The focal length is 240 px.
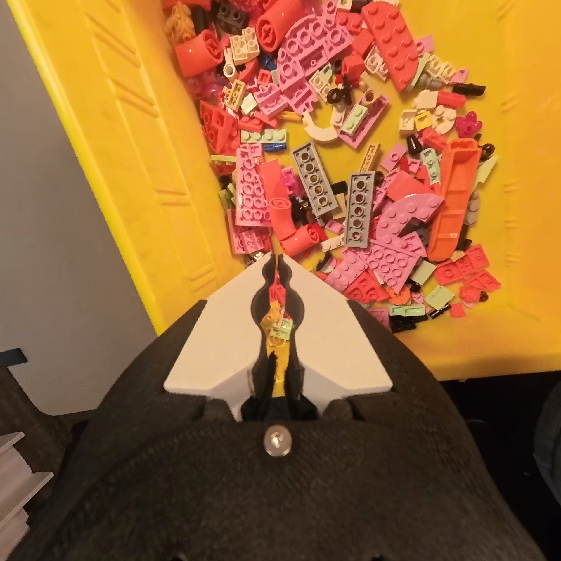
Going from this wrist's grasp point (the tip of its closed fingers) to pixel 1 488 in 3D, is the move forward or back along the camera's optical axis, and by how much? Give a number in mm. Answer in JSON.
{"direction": "forward", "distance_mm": 1334}

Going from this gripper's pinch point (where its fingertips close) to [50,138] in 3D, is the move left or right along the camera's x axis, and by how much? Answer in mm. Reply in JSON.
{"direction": "left", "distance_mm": 191}

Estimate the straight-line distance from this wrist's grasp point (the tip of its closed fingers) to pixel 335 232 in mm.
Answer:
50

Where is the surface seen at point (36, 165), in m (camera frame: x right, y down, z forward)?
(-0.212, -0.100, 0.205)

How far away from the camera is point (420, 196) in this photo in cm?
14.1

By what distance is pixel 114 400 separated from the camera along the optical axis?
61mm

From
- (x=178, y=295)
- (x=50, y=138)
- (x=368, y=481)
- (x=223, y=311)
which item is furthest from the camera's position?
(x=50, y=138)

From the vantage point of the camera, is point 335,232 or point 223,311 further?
point 335,232

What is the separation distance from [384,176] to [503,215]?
0.082 m

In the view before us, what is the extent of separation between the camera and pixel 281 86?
147 millimetres

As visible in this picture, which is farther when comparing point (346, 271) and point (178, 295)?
point (346, 271)

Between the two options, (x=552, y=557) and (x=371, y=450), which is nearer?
(x=371, y=450)

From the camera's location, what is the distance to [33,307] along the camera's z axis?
0.837 feet

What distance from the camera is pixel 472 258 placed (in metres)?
0.163

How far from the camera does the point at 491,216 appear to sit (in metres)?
0.157

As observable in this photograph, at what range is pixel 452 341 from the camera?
0.512 feet

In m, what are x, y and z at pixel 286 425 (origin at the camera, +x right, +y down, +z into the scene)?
(0.001, 0.032, 0.053)

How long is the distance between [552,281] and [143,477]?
20.8 centimetres

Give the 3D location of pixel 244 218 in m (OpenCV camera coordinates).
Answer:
(-0.025, -0.043, 0.163)

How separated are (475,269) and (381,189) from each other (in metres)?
0.088

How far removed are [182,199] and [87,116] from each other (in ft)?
0.163

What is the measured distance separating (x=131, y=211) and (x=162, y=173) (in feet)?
0.109

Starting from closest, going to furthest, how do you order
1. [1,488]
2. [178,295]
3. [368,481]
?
[368,481]
[178,295]
[1,488]

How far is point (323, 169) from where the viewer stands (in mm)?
164

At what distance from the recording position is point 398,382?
66mm

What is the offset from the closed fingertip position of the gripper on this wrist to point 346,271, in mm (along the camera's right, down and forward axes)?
(50, 8, 24)
